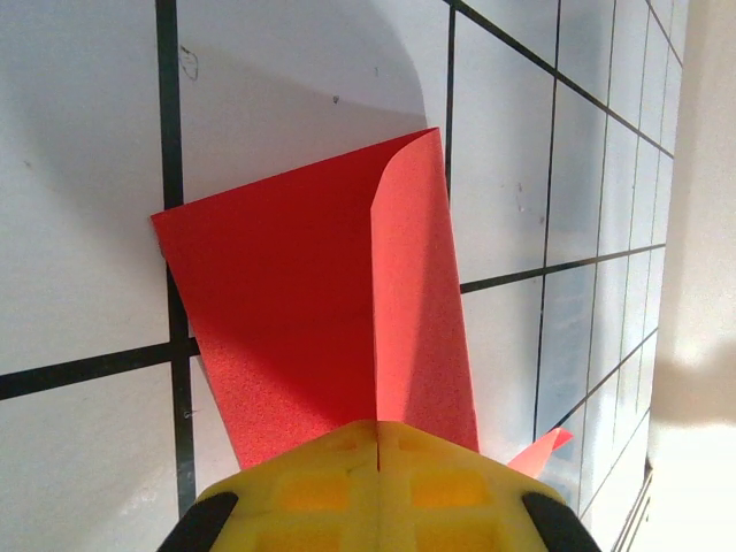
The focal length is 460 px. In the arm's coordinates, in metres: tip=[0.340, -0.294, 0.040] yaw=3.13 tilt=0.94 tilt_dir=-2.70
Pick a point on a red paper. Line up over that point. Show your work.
Red paper: pixel (299, 299)
Going straight down, the gripper lands at: (282, 409)
Gap right in the picture ≈ 0.005 m
Gap up in the picture ≈ 0.027 m
Picture right, in the arm's axes = (cos(yaw), sin(yaw)) = (cos(3.13), sin(3.13)) = (-1.000, 0.012)
Picture up, in the arm's axes = (-sin(yaw), cos(yaw)) = (-0.012, -1.000)
Move = gap right × picture right + gap up × picture up = 0.005 × (-1.000, 0.012) + 0.027 × (-0.012, -1.000) = (-0.005, -0.027) m
Target = tip + move = (0.340, -0.294) + (-0.005, -0.027) = (0.335, -0.321) m
Length of the move = √((-0.005)² + (-0.027)²) = 0.027 m
Already lined up (within 0.02 m)? 0.027 ≥ 0.02, so no
